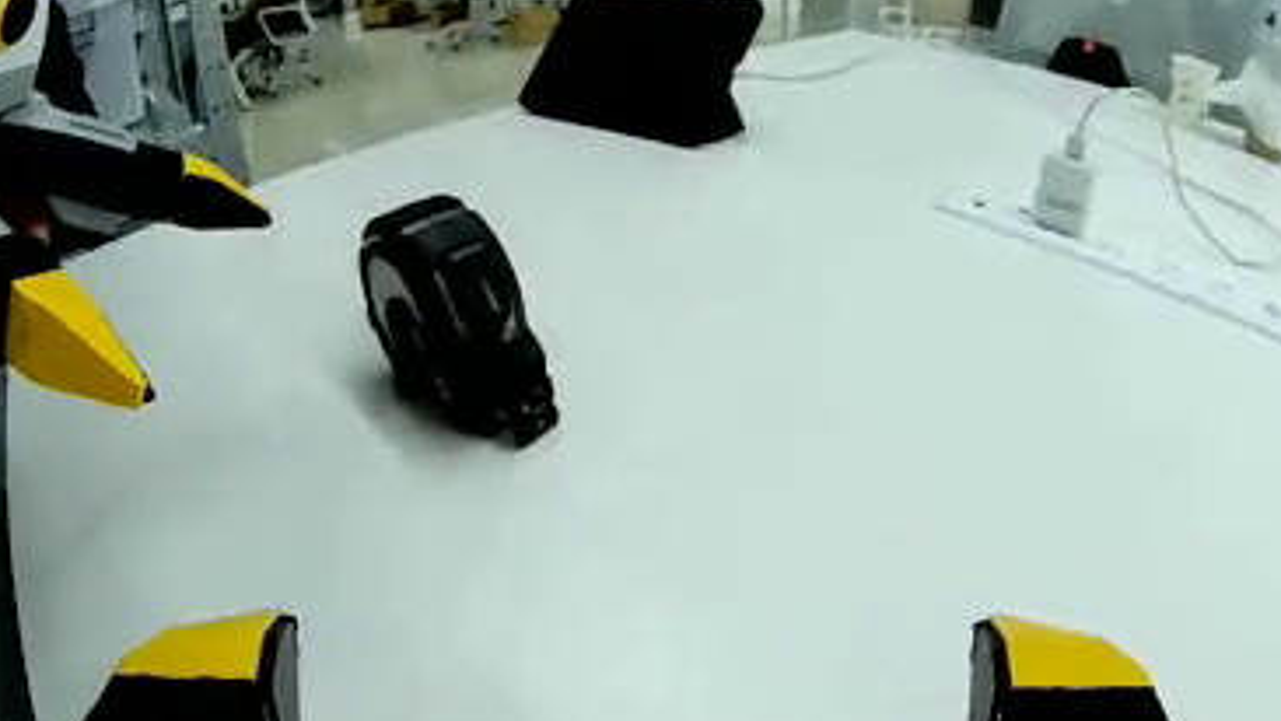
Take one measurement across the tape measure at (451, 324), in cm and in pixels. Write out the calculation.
Physical size ≈ 10.3 cm
Endpoints: (407, 203), (492, 436)
Size in the image = sqrt((492 - 407)^2 + (436 - 203)^2) = 248 px
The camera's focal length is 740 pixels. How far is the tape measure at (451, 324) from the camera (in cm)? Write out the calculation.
Distance = focal length * physical size / size in the image = 740 * 10.3 / 248 = 30.7 cm
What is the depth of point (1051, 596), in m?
0.21
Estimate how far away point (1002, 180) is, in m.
0.55
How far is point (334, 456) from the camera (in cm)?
29.0
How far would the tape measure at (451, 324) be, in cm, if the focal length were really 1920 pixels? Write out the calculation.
Distance = focal length * physical size / size in the image = 1920 * 10.3 / 248 = 79.7 cm
